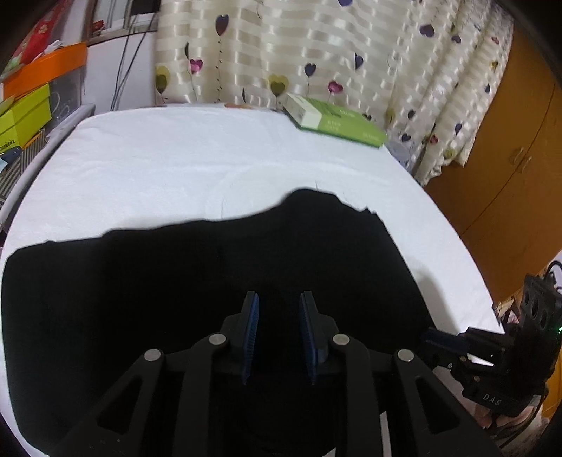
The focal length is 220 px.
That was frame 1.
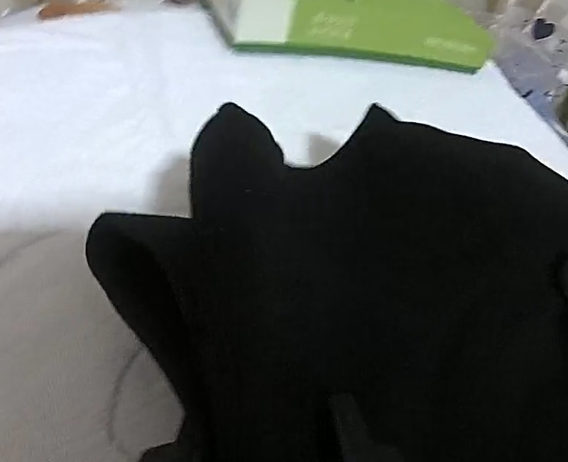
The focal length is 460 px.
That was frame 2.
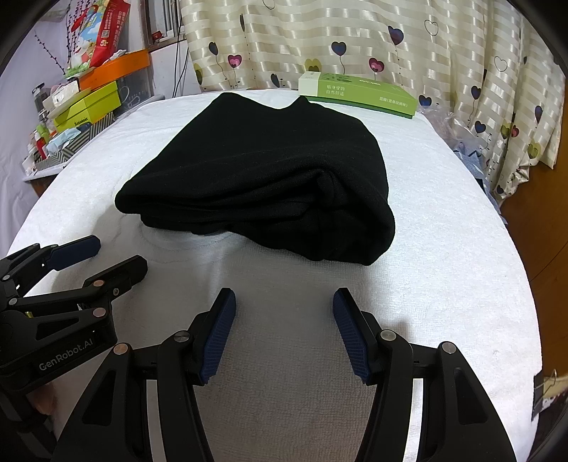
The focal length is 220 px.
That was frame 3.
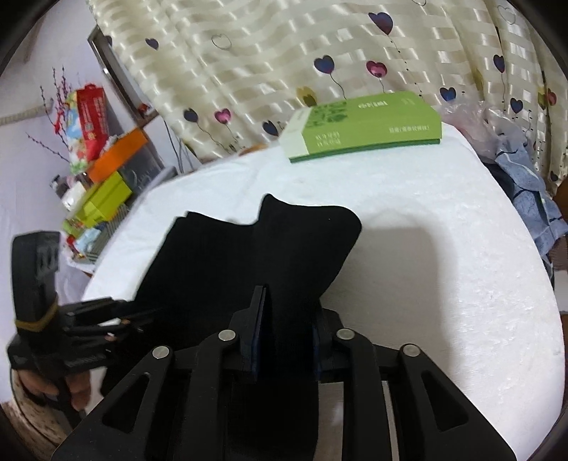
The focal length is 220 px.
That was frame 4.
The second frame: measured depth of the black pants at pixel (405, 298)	0.154 metres
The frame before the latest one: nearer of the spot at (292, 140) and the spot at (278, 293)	The spot at (278, 293)
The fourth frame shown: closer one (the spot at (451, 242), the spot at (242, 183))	The spot at (451, 242)
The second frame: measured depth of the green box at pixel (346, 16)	0.301 metres
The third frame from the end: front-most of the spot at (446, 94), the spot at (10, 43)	The spot at (10, 43)
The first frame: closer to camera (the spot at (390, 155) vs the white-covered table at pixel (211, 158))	The white-covered table at pixel (211, 158)
